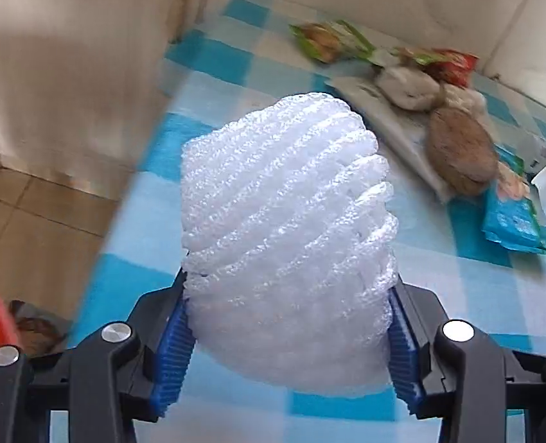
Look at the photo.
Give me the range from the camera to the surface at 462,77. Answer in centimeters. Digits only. 31.3
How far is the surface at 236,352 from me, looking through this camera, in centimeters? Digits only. 9.6
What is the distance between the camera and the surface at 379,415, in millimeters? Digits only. 169
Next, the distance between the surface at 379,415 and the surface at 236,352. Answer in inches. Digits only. 4.4
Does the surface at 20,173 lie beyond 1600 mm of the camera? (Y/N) N
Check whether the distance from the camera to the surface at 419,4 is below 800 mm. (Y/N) Y
